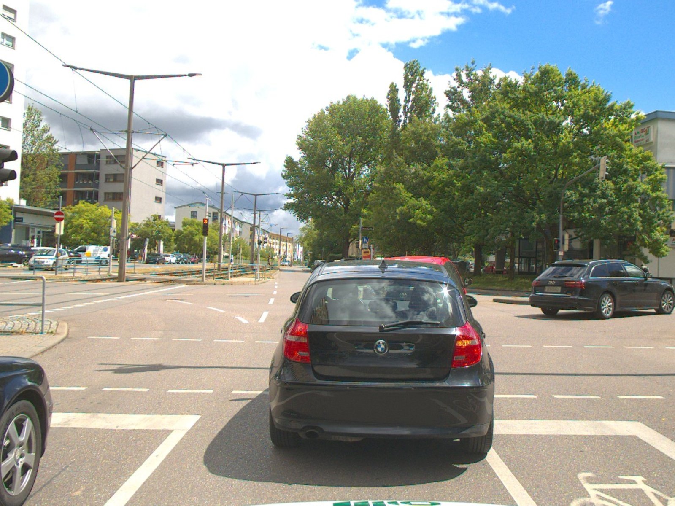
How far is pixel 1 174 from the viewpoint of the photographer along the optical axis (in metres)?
71.8

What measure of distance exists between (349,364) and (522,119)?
34.4 metres

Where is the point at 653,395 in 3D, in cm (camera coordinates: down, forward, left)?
(149, 741, -346)

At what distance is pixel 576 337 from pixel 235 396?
304 inches

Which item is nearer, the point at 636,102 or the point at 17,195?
the point at 636,102

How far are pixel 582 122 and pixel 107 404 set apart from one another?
34.9 meters

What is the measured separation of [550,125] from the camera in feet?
120

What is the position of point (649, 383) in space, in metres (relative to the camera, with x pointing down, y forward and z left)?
(1.50, 8.15, -3.77)

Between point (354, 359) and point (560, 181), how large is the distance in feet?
112

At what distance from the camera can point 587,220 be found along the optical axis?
3564 cm

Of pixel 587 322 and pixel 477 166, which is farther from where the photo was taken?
pixel 477 166

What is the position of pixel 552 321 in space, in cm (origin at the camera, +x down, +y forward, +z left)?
(155, 1599, -509)

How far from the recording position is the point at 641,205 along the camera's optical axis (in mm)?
36207

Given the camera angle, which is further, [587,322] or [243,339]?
[587,322]

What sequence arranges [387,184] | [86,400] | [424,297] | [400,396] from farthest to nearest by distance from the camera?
[387,184], [86,400], [424,297], [400,396]

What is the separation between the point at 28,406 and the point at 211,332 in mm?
8702

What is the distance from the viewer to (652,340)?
12319 mm

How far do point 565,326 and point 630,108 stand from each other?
26813 mm

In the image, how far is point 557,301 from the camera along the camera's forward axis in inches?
666

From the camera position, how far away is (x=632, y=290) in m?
17.4

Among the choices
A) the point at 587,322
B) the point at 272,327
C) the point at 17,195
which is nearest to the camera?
the point at 272,327

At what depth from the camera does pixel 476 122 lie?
40.5m

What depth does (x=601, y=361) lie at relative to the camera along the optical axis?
31.9 ft
